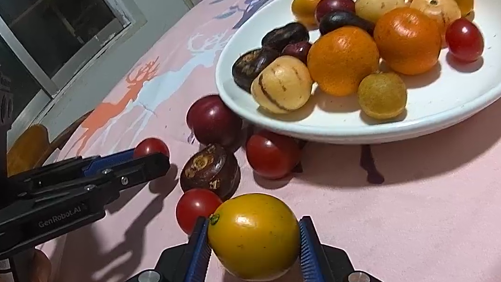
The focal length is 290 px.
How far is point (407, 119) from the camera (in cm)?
14.7
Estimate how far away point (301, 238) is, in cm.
11.2
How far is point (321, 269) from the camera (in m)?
0.084
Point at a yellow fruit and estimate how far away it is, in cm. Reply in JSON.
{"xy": [249, 244], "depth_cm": 10.5}
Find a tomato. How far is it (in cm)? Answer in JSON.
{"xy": [150, 147], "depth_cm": 20.8}
